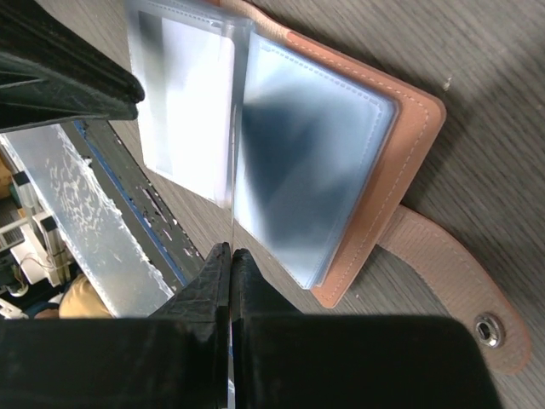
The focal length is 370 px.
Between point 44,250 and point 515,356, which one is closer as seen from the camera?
point 515,356

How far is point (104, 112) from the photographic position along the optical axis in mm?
152

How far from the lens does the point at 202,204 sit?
24.1cm

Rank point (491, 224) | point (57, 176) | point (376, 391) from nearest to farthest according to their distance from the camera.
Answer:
point (376, 391), point (491, 224), point (57, 176)

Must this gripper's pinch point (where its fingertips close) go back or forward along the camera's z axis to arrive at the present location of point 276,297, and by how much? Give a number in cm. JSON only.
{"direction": "back", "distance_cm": 5.8}

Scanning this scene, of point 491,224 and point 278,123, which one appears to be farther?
point 278,123

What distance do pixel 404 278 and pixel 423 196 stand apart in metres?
0.04

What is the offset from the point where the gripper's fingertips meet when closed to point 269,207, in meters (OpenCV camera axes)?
(0.015, -0.019, 0.020)

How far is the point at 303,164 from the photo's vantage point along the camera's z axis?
14.2 cm

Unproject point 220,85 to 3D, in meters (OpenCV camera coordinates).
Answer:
(-0.022, -0.049, 0.151)

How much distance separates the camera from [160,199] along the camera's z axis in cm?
28.8

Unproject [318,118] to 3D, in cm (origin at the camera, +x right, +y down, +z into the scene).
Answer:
(1.5, -2.9, 12.7)

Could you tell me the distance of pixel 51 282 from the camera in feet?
3.17

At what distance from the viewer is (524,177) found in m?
0.10

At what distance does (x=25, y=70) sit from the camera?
13.1 cm

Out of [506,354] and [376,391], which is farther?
[506,354]

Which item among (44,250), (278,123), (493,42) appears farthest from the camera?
(44,250)

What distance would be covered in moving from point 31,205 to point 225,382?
2.926ft

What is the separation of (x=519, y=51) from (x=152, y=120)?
0.15 metres

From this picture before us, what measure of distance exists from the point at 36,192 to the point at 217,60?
2.373 feet

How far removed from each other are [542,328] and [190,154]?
0.15 metres

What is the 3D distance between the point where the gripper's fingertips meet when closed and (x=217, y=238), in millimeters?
101

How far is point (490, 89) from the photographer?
0.10 meters

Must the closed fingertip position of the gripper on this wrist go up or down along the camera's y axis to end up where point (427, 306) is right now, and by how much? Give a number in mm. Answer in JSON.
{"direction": "down", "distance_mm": 20}

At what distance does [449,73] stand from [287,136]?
0.06 meters

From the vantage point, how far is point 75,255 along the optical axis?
0.72 metres

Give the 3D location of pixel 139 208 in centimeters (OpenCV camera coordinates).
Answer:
(-12.3, 0.3, 32.9)
